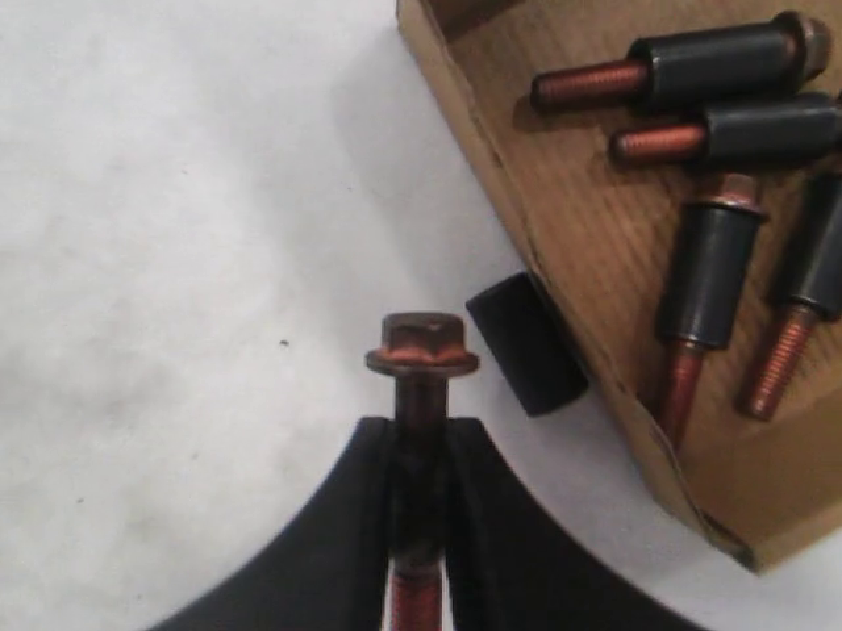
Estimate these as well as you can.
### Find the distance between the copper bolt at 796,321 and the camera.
0.158 metres

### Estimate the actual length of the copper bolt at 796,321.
0.030 metres

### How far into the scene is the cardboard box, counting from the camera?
0.147 metres

